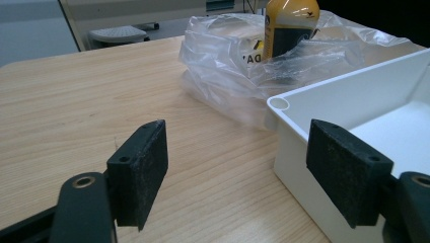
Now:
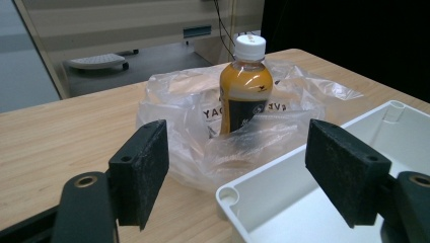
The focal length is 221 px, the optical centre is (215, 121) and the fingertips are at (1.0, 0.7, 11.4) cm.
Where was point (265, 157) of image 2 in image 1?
[313, 78]
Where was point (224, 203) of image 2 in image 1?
[276, 108]
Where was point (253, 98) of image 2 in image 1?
[300, 25]
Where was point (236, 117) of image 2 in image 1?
[280, 46]
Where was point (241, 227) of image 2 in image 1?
[295, 125]
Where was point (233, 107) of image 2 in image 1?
[278, 37]
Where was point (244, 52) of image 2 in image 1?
out of view
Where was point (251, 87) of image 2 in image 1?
[298, 14]
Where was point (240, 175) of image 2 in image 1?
[290, 90]
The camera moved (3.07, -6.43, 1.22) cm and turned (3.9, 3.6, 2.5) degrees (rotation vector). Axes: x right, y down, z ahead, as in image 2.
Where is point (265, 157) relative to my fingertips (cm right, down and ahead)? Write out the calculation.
In image 1: (313, 78)
Lens distortion: small
Without the rotation = (313, 78) rotated by (-3.9, -3.6, -2.5) degrees = (294, 91)
Shift in y = 91 − 157 = -66 px
Pixels from centre = 91 − 121 = -30 px
Depth = (focal length × move down − pixels from centre × move ahead) / shift = (221 × (-6.43) − (-30) × 1.22) / (-66) = (-1421.03 − (-36.6)) / (-66) = -1384.43 / (-66) = 21.0 cm
Right of the camera = (x − centre x) × depth / focal length = (265 − 215) × 21.0 / 221 = 4.8 cm
Down from the camera = (y − centre y) × depth / focal length = (157 − 121) × 21.0 / 221 = 3.4 cm
From the fingertips = (right, down, depth) − fingertips = (4.8, 3.4, 21.0) − (1.0, 0.7, 11.4) = (3.8, 2.7, 9.6) cm
Would closing now pinch that exact spot? no
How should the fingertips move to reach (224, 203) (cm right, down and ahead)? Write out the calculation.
In image 1: (276, 108)
Lens distortion: small
Without the rotation = (276, 108) rotated by (-3.9, -3.6, -2.5) degrees = (261, 121)
Shift in y = 121 − 203 = -82 px
Pixels from centre = 121 − 121 = 0 px
Depth = (focal length × move down − pixels from centre × move ahead) / shift = (221 × (-6.43) − 0 × 1.22) / (-82) = (-1421.03 − 0) / (-82) = -1421.03 / (-82) = 17.3 cm
Right of the camera = (x − centre x) × depth / focal length = (224 − 215) × 17.3 / 221 = 0.7 cm
Down from the camera = (y − centre y) × depth / focal length = (203 − 121) × 17.3 / 221 = 6.4 cm
From the fingertips = (right, down, depth) − fingertips = (0.7, 6.4, 17.3) − (1.0, 0.7, 11.4) = (-0.3, 5.7, 5.9) cm
Would closing now pinch that exact spot? no
